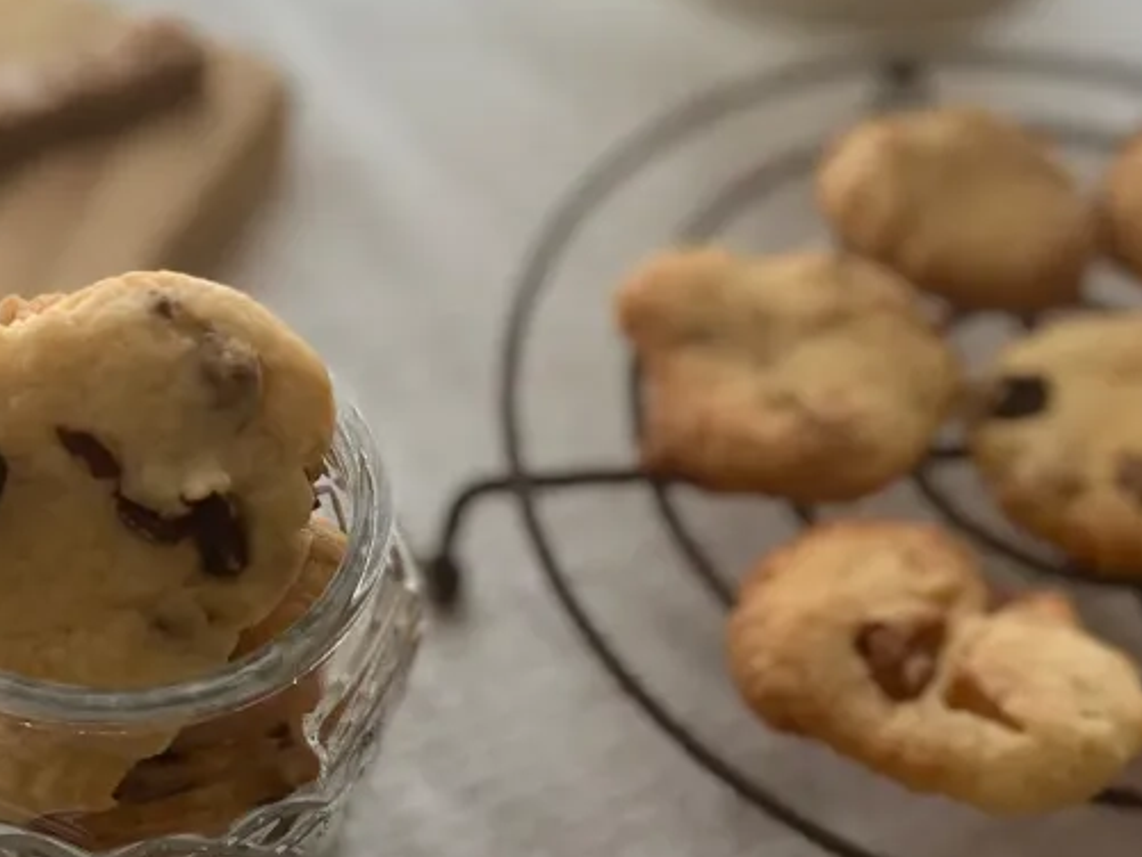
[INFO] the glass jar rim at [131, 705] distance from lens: 448 millimetres
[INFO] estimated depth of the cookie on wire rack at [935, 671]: 505 millimetres
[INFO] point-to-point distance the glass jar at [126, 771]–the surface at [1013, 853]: 135 millimetres
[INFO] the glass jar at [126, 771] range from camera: 462 millimetres
